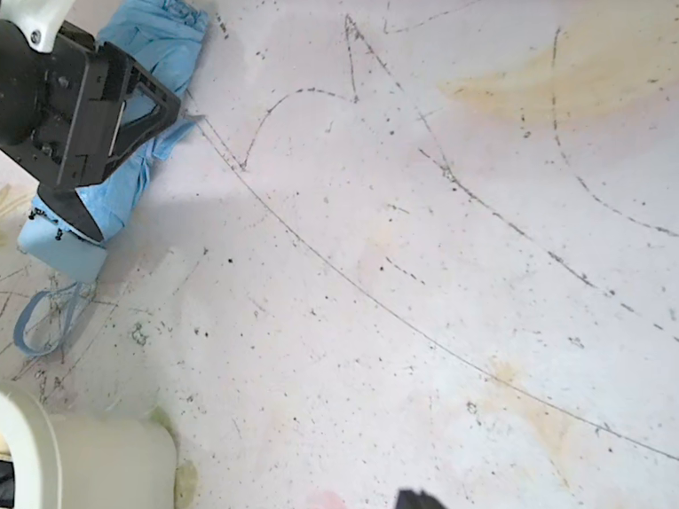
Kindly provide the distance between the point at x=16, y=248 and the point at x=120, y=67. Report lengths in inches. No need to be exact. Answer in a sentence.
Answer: A straight line from the point at x=16, y=248 to the point at x=120, y=67 would be 7 inches long.
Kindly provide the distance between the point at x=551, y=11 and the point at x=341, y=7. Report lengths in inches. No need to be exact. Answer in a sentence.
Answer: A straight line from the point at x=551, y=11 to the point at x=341, y=7 would be 4 inches long.
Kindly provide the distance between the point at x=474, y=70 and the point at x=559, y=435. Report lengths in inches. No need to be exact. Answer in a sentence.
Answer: A straight line from the point at x=474, y=70 to the point at x=559, y=435 would be 6 inches long.
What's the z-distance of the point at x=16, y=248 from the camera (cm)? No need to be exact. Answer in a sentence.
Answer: The range from the camera to the point at x=16, y=248 is 38 centimeters.
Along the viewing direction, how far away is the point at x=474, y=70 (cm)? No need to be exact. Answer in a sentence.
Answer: The depth of the point at x=474, y=70 is 32 centimeters.
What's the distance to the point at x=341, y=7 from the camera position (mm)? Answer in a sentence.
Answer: The point at x=341, y=7 lies at roughly 345 millimeters from the camera.
